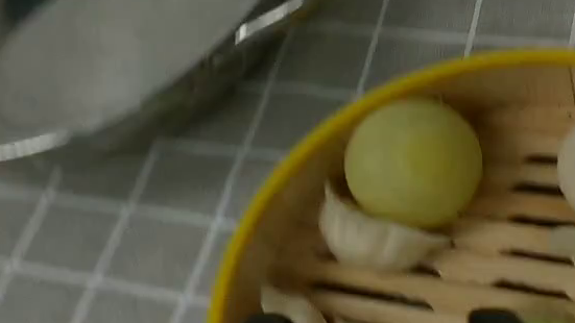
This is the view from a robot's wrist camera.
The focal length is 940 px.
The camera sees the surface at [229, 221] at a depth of 18.4 inches.
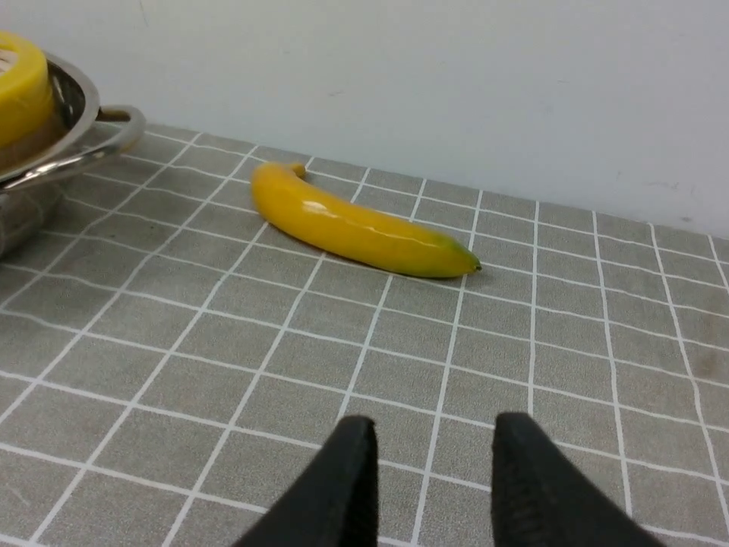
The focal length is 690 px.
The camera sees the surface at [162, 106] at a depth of 24.9 inches.
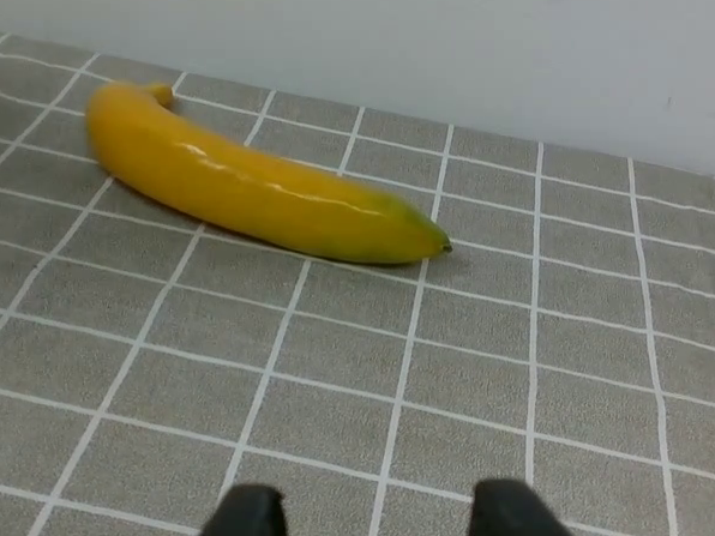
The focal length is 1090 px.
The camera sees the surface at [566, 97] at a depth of 23.4 inches.
